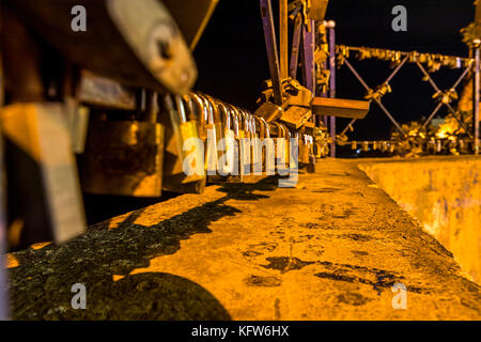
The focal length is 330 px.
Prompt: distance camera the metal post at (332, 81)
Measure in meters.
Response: 2.644 m

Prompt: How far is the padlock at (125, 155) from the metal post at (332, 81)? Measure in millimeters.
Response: 2652 mm

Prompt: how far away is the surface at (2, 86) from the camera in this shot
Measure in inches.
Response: 6.4 in

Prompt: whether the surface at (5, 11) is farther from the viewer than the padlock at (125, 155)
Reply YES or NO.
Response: NO

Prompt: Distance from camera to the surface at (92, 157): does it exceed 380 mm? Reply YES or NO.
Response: NO

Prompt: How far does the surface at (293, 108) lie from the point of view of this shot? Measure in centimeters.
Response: 91.5 cm

